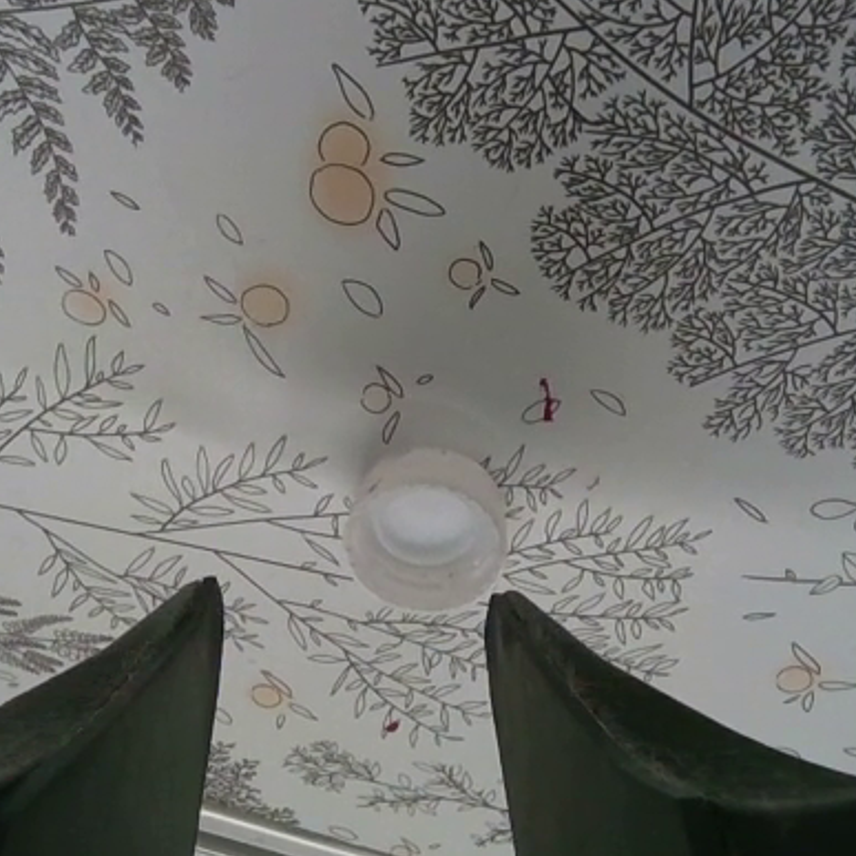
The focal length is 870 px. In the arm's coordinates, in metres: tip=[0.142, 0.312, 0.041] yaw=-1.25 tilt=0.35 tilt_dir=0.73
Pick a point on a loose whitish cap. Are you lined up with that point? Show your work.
Loose whitish cap: at (425, 527)
Spot straight below the gripper: (373, 521)
Gap right in the picture ~ 0.010 m
Gap up in the picture ~ 0.000 m
Picture right, in the arm's axes = (cos(yaw), sin(yaw)) = (cos(-1.25), sin(-1.25)) = (0.315, -0.949)
Picture up, in the arm's axes = (-sin(yaw), cos(yaw)) = (0.949, 0.315)
Move = gap right * picture right + gap up * picture up = 0.010 * (0.315, -0.949) + 0.000 * (0.949, 0.315) = (0.003, -0.009) m
New position = tip + move = (0.142, 0.312) + (0.003, -0.009) = (0.145, 0.303) m
Length of the move = sqrt(0.003**2 + (-0.009)**2) = 0.009 m
Lined up (within 0.02 m)? 0.009 < 0.02, so yes
